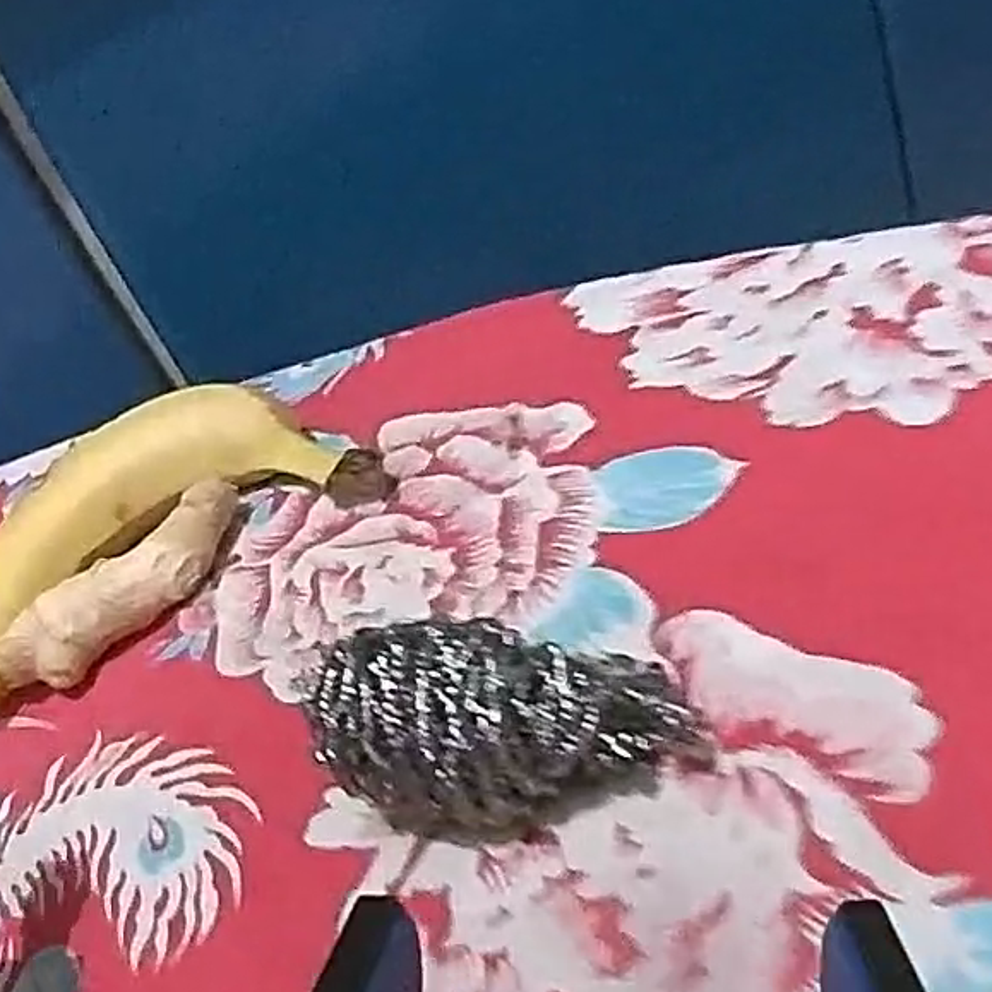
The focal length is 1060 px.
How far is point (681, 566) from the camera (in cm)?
24.7
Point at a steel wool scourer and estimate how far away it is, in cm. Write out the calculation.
Location: (492, 730)
Edge pixels: (313, 747), (689, 705)
Size in pixels = sqrt((689 - 313)^2 + (747 - 705)^2) = 378 px
Real size ≈ 7.3 cm
Depth = focal length * real size / size in pixels = 1060 * 7.3 / 378 = 20.5 cm
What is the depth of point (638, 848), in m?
0.203
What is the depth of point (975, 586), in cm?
21.8
